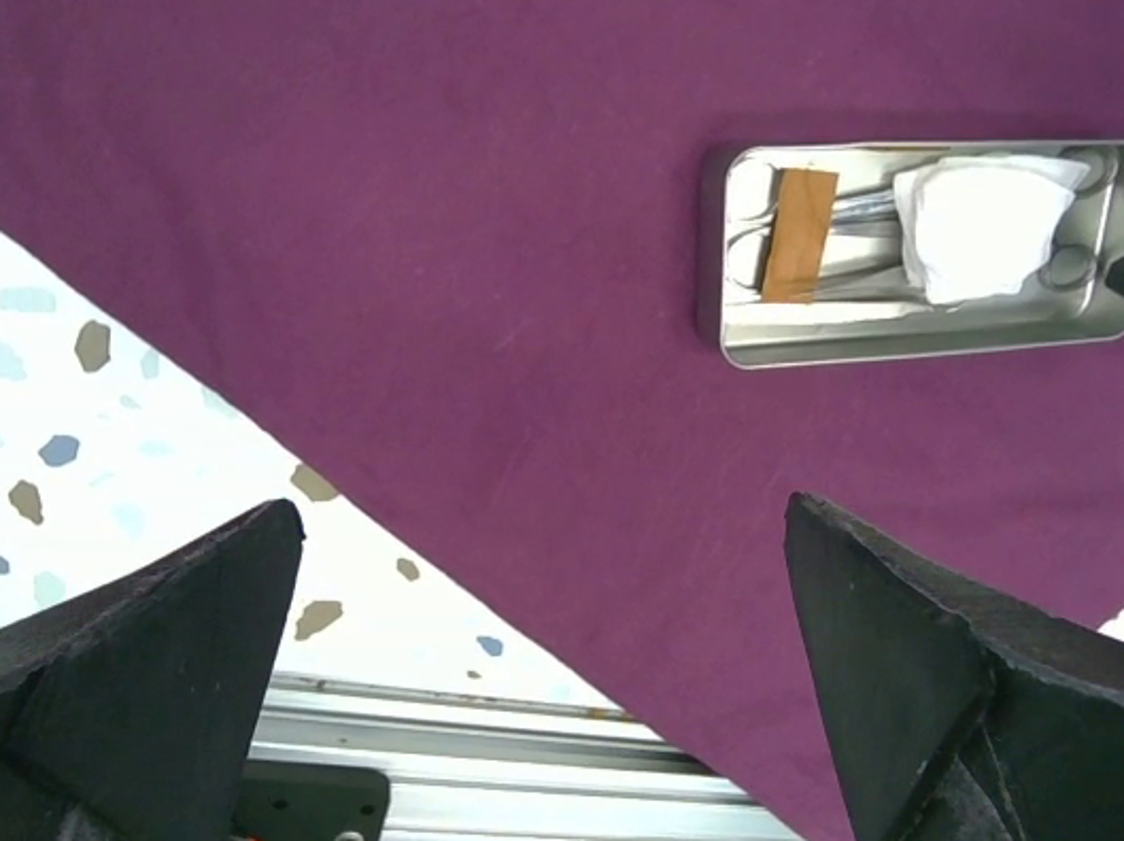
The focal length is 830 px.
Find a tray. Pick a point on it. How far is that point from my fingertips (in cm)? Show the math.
Where the fingertips would meet: at (543, 507), depth ≈ 14.8 cm
Tray: at (1112, 219), depth ≈ 37.2 cm
Ahead = object depth − fingertip depth = 37.2 − 14.8 = 22.4 cm
Right of the fingertips ≈ 24.5 cm
Down from the fingertips ≈ -9.3 cm
Distance = √(ahead² + right² + down²) = √(22.4² + 24.5² + (-9.3)²) = 34.5 cm
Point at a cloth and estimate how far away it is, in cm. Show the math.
Location: (980, 215)
Edges: (904, 236), (1060, 216)
Size in the image = √((1060 − 904)² + (236 − 216)²) = 157 px
Physical size ≈ 6.9 cm
Distance = focal length × physical size / size in the image = 830 × 6.9 / 157 = 36.5 cm
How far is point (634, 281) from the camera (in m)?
0.34
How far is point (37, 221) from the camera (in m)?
0.29
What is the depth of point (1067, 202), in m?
0.35
